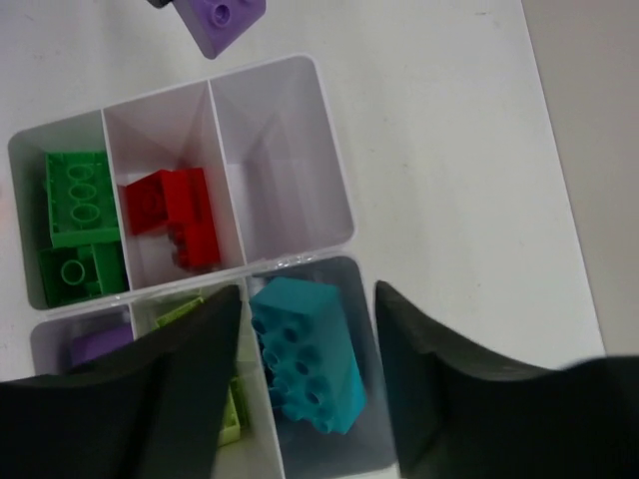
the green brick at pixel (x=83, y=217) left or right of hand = left
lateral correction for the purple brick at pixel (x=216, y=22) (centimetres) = left by 3.6
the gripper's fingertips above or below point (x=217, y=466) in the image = above
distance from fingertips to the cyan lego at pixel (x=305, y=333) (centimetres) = 1.6
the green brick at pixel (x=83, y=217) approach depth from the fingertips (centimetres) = 6.1
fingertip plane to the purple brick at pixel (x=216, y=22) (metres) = 0.086
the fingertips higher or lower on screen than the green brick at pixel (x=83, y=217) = lower
